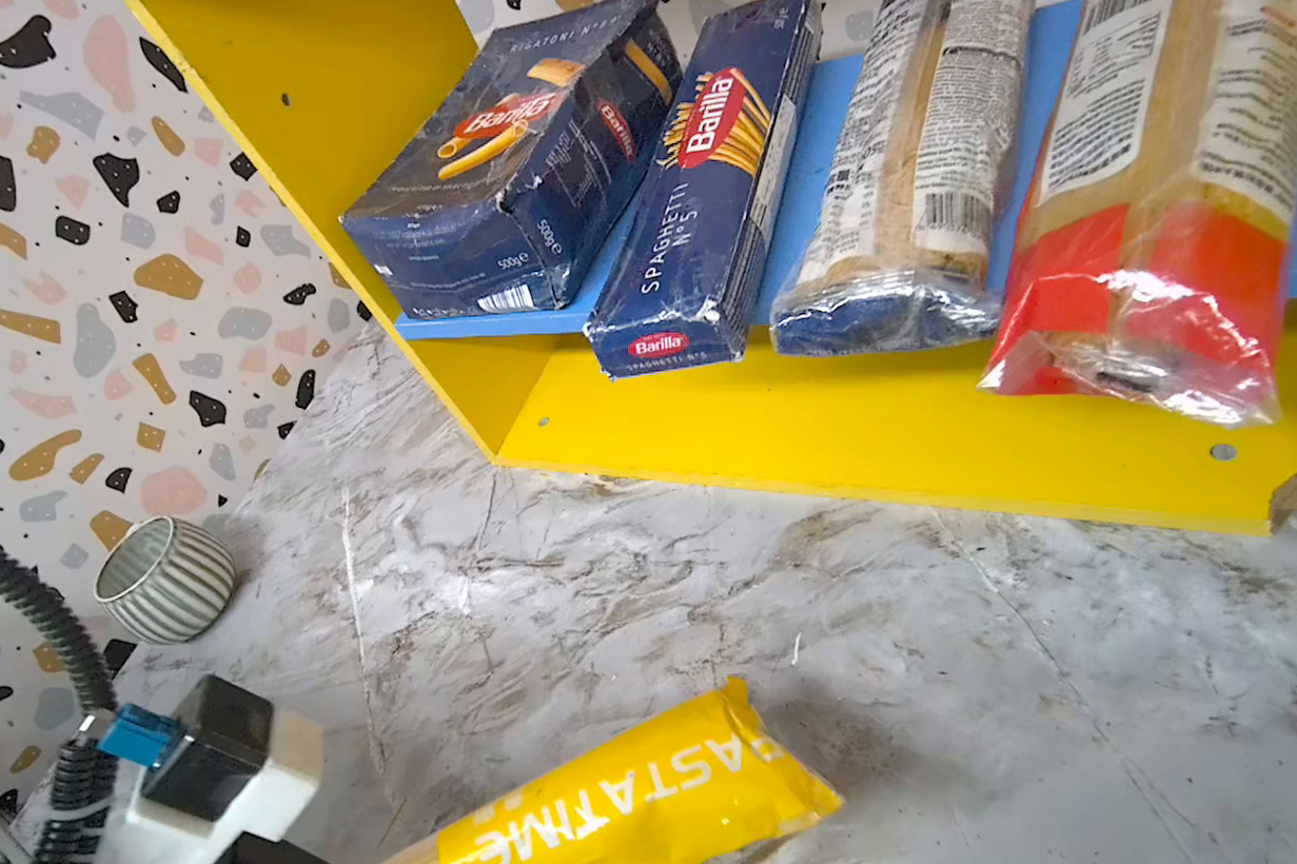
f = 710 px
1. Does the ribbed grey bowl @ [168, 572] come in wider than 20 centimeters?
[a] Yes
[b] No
[b] No
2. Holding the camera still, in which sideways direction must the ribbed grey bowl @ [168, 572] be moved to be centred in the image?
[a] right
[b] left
[a] right
